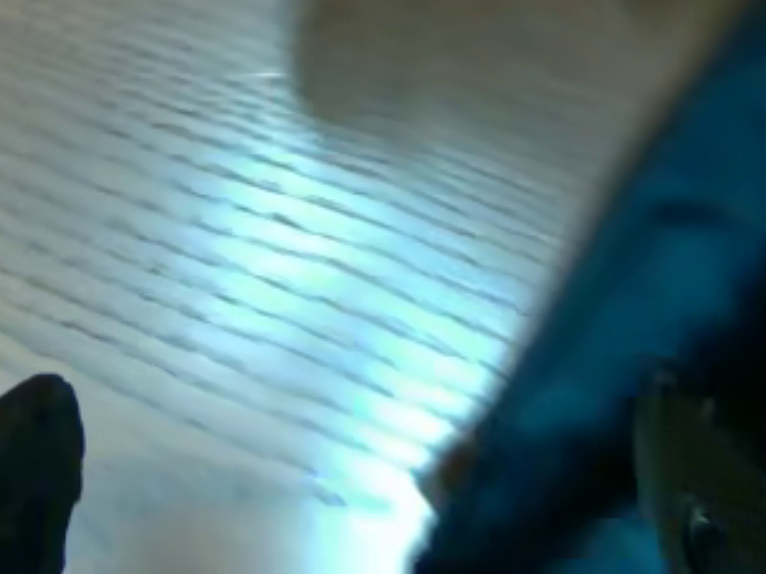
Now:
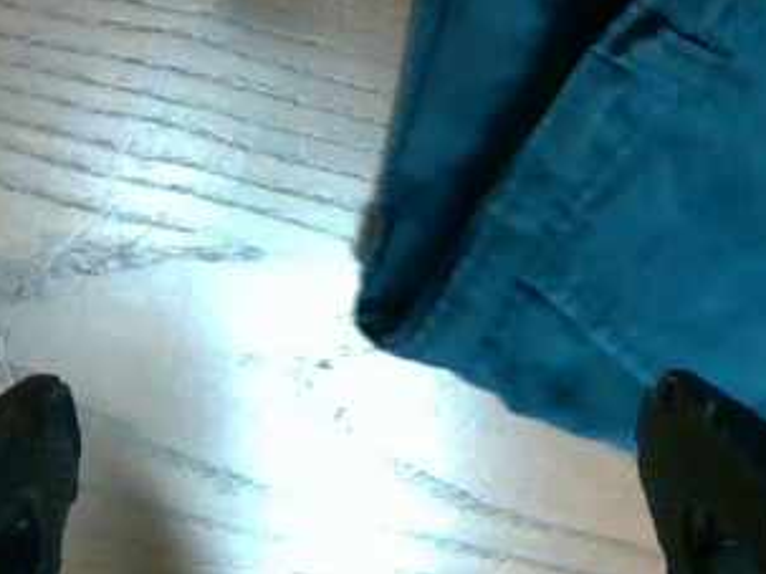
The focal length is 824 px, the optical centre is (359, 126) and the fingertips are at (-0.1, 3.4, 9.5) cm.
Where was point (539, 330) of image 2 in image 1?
out of view
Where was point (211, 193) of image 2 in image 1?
[336, 432]
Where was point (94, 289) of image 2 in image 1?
[202, 512]
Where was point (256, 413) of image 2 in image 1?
out of view
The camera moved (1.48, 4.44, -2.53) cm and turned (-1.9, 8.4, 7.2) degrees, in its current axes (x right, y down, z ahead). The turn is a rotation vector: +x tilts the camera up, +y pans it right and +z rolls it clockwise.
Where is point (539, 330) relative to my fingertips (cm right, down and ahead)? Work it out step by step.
Same point in image 1: out of view, so can't triangulate
Depth by eye ≈ 21.5 cm
Right of the camera = (x - centre x) × depth / focal length = (539 - 359) × 21.5 / 824 = 4.7 cm
Down from the camera = (y - centre y) × depth / focal length = (330 - 126) × 21.5 / 824 = 5.3 cm
Offset = (right, down, depth) - fingertips = (4.7, 5.3, 21.5) - (-0.1, 3.4, 9.5) = (4.8, 1.9, 12.0) cm
Between the fingers? no
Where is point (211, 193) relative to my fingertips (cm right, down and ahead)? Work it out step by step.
Same point in image 1: (336, 432)
Lens distortion: small
With the camera's turn undone = (336, 432) rotated by (1.9, -8.4, -7.2) degrees = (252, 413)
Shift in y = 413 - 193 = 220 px
Pixels from centre = 413 - 126 = 287 px
Depth = (focal length × move down - pixels from centre × move ahead) / shift = (824 × 4.44 - 287 × (-2.53)) / 220 = (3658.56 - (-726.11)) / 220 = 4384.67 / 220 = 19.9 cm
Right of the camera = (x - centre x) × depth / focal length = (211 - 359) × 19.9 / 824 = -3.6 cm
Down from the camera = (y - centre y) × depth / focal length = (193 - 126) × 19.9 / 824 = 1.6 cm
Offset = (right, down, depth) - fingertips = (-3.6, 1.6, 19.9) - (-0.1, 3.4, 9.5) = (-3.5, -1.8, 10.4) cm
Between the fingers? no
